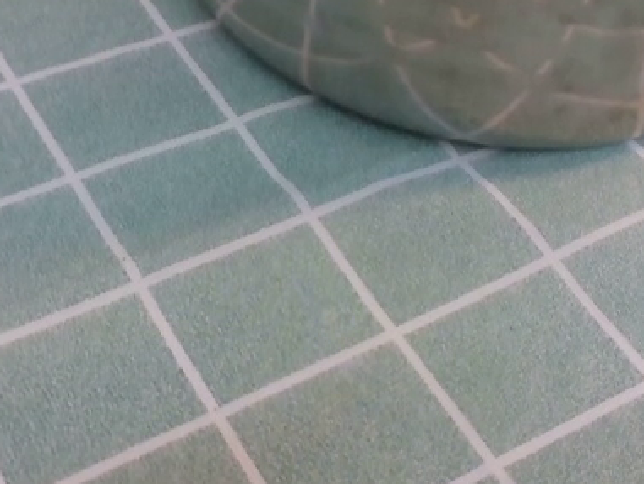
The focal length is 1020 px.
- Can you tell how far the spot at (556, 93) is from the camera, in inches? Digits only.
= 11.2
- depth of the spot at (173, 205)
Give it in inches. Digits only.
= 10.9
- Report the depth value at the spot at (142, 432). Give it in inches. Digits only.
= 9.1
